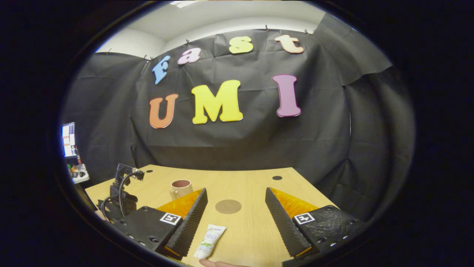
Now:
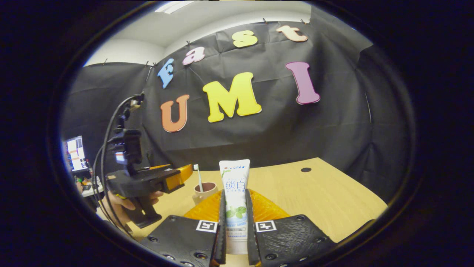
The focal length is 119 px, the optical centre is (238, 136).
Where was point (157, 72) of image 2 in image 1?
[152, 68]
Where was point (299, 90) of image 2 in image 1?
[280, 103]
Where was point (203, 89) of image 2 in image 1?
[192, 91]
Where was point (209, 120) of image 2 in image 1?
[193, 121]
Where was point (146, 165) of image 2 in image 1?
[129, 158]
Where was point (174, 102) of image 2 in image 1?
[164, 99]
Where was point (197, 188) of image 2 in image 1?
[174, 184]
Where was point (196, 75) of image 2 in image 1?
[187, 76]
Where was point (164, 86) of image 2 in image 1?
[156, 82]
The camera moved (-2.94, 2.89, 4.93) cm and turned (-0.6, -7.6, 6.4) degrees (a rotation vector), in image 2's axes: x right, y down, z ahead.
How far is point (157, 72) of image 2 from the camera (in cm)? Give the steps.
Same point in image 1: (152, 68)
Lens distortion: too large to triangulate
Depth ≈ 94.7 cm
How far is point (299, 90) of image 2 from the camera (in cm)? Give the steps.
Same point in image 1: (280, 103)
Lens distortion: too large to triangulate
Depth ≈ 55.1 cm
